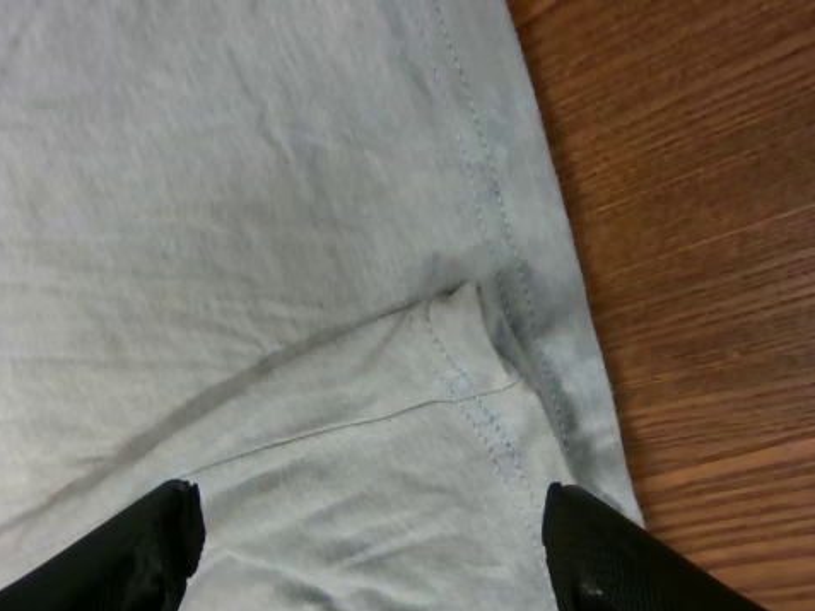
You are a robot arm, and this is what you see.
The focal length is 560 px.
Please say distance from gripper finger tip until the cloth seen at (181, 210).
Roughly 119 millimeters
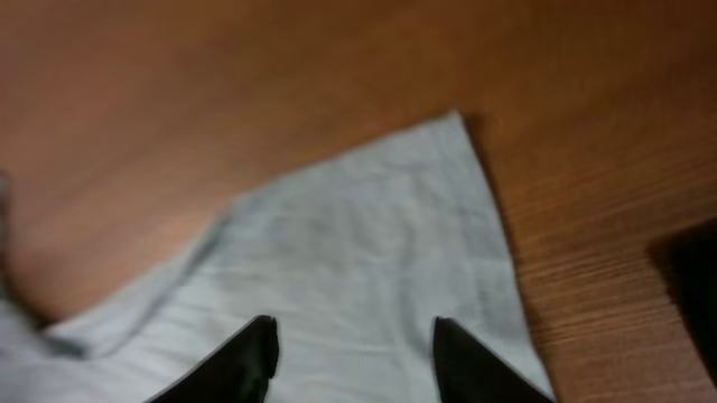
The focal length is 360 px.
Please say distance from gripper finger tip until the cloth seen at (356, 251).
Roughly 105 millimeters
